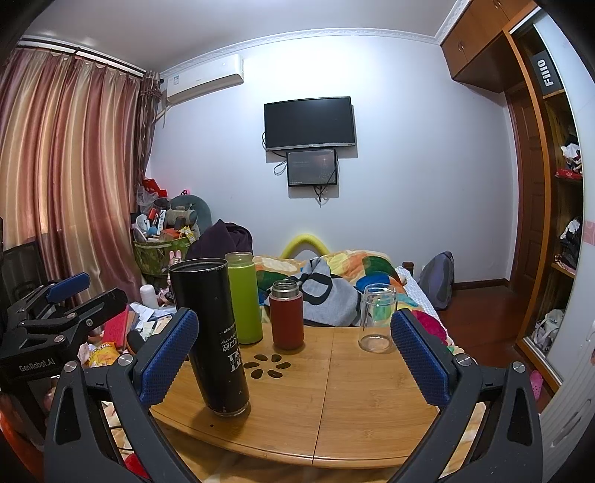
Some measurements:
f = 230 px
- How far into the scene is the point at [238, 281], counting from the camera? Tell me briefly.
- The point at [238, 281] sits about 0.41 meters away.
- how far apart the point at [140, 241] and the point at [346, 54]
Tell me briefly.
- 2.52 meters
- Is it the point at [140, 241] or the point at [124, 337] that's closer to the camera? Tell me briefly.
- Pretty sure it's the point at [124, 337].
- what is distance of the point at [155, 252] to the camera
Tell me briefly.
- Estimated at 1.72 meters.
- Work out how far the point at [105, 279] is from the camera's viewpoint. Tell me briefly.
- Somewhere near 1.38 meters.
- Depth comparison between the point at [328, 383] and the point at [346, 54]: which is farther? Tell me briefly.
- The farther one is the point at [346, 54].
